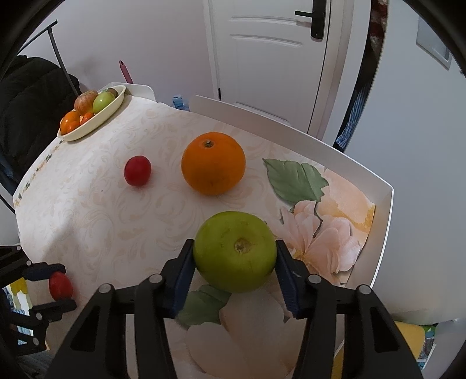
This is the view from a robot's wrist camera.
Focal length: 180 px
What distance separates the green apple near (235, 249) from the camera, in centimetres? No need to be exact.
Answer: Approx. 9 centimetres
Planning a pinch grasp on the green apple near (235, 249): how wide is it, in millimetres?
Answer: Approx. 47 millimetres
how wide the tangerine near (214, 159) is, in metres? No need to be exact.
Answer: Approx. 0.05 metres
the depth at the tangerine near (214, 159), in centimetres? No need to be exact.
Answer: Approx. 14 centimetres
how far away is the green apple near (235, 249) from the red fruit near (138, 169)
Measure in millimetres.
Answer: Approx. 132 millimetres
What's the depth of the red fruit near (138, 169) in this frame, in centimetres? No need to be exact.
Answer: Approx. 16 centimetres
